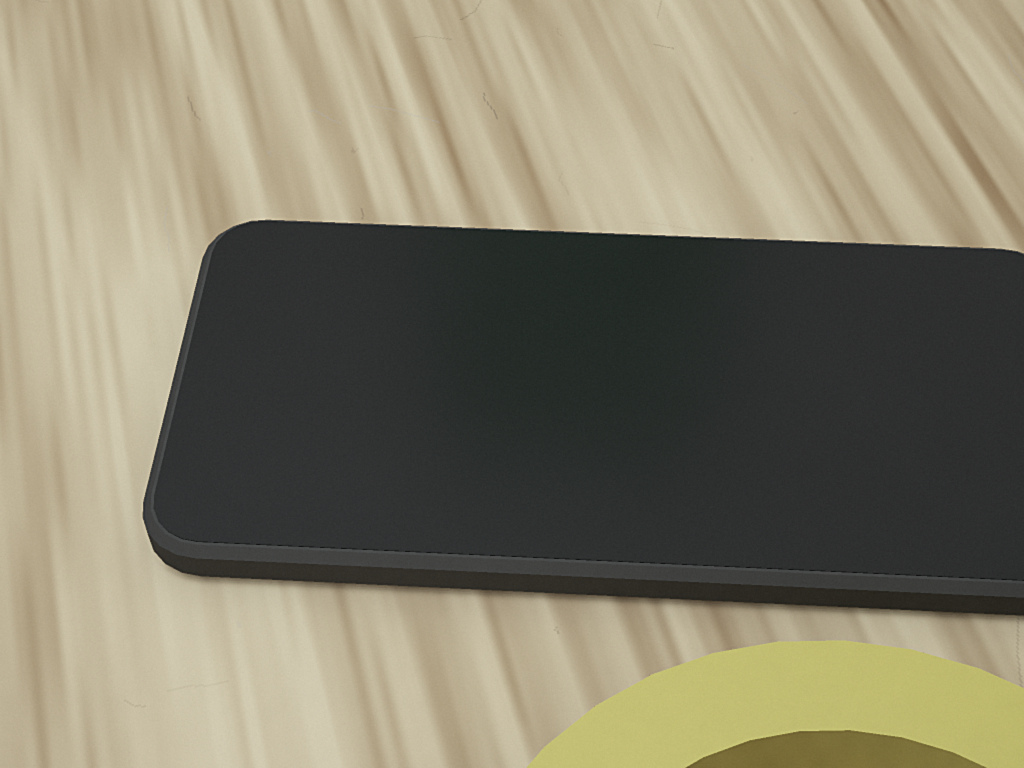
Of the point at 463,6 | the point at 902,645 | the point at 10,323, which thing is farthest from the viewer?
the point at 463,6

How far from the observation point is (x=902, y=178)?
314 millimetres

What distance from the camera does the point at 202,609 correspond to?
25.4cm

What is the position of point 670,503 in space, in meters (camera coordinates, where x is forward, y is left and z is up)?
(0.256, -0.025, -0.018)

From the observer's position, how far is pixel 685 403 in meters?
0.269

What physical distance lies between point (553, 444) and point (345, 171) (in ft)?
0.268

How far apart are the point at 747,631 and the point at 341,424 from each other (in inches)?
2.83

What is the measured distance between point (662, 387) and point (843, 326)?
3.4 centimetres

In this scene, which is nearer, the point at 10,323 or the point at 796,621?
the point at 796,621

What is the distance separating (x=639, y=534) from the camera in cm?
25.2

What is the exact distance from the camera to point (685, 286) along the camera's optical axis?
0.285 m

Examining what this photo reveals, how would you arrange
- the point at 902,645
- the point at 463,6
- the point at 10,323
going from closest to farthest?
1. the point at 902,645
2. the point at 10,323
3. the point at 463,6

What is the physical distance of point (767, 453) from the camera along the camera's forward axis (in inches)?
10.32

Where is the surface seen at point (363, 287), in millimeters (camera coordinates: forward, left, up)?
(285, 26, 17)

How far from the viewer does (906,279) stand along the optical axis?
28.6cm

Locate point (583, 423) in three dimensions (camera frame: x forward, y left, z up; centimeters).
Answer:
(26.6, -1.1, -0.6)

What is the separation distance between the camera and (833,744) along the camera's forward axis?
21.7cm

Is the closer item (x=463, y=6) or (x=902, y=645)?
(x=902, y=645)

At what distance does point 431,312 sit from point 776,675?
0.308 ft

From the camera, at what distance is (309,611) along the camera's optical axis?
253 millimetres

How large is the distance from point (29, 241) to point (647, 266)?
113mm

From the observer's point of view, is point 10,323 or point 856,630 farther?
point 10,323

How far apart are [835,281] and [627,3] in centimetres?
9.3
